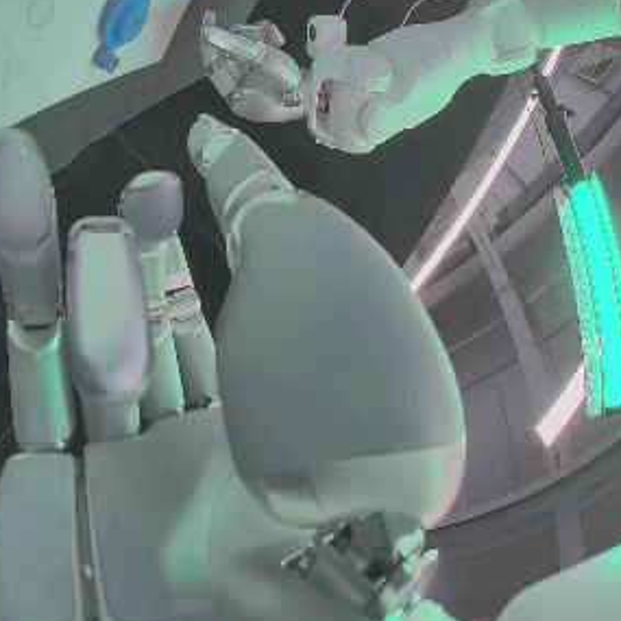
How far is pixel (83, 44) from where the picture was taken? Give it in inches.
From the lens, pixel (83, 44) is about 6.0 inches away.

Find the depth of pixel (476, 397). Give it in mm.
Pixel (476, 397) sits 2493 millimetres from the camera.

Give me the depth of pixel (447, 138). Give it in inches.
The camera sees pixel (447, 138) at a depth of 46.1 inches.

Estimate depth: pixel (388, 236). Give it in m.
The camera sees pixel (388, 236) at a depth of 1.271 metres.

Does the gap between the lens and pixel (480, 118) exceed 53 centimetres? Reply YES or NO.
YES

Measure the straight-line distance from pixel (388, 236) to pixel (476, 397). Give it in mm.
The vector from pixel (388, 236) to pixel (476, 397) has a length of 1904 millimetres.

